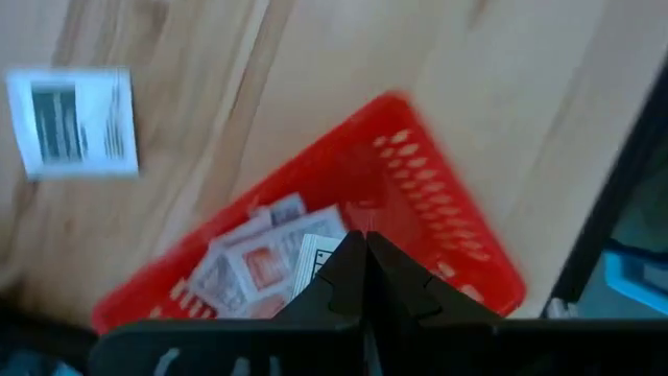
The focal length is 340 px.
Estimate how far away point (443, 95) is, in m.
0.191
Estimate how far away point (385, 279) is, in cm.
7.6
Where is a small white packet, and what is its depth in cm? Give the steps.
Pixel: (70, 104)
Endpoints: (70, 70), (74, 175)
Size in the image = √((74 − 70)² + (175 − 70)²) = 105 px
True size ≈ 5.3 cm
Depth = focal length × true size ÷ size in the image = 340 × 5.3 ÷ 105 = 17.2 cm
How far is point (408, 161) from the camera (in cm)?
16.4
